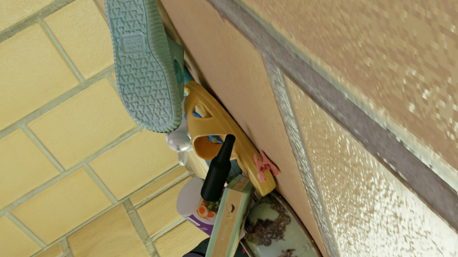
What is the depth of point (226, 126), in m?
0.856
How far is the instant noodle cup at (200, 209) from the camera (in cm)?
107.5
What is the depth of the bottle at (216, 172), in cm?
82.3
